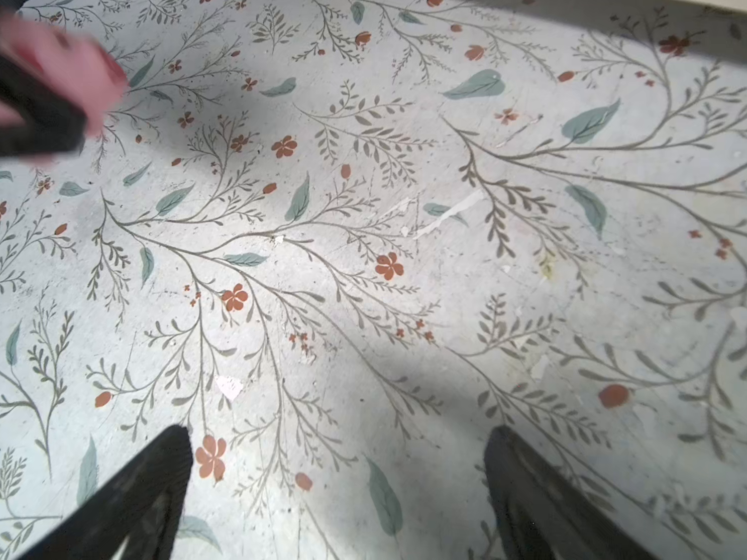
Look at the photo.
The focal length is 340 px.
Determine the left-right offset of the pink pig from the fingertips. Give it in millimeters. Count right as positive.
-81
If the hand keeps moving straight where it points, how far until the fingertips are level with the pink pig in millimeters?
55
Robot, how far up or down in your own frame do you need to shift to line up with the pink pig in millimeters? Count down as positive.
-90
